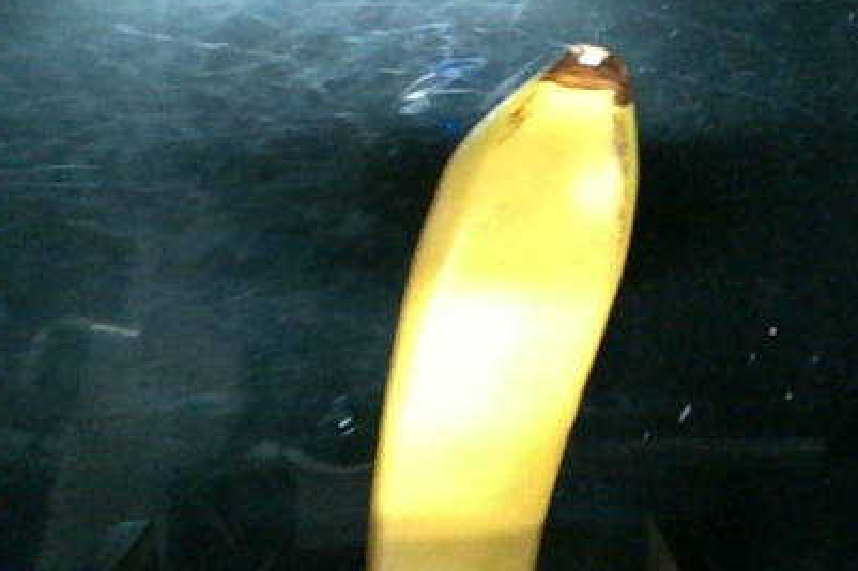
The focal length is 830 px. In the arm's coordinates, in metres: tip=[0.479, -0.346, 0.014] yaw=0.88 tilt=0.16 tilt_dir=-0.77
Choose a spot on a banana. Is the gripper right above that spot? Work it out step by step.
Banana: at (497, 343)
Going straight down, the gripper lands at: (408, 536)
Gap right in the image ~ 0.017 m
Gap up in the image ~ 0.047 m
Image right, in the arm's axes = (cos(yaw), sin(yaw)) = (cos(0.88), sin(0.88)) = (0.637, 0.771)
Image up, in the arm's axes = (-sin(yaw), cos(yaw)) = (-0.771, 0.637)
Move = gap right * image right + gap up * image up = 0.017 * (0.637, 0.771) + 0.047 * (-0.771, 0.637) = (-0.025, 0.043) m
Target = tip + move = (0.479, -0.346) + (-0.025, 0.043) = (0.454, -0.303) m
Distance to move = sqrt((-0.025)**2 + 0.043**2) = 0.050 m
Lined up (within 0.02 m)? 0.050 >= 0.02, so no
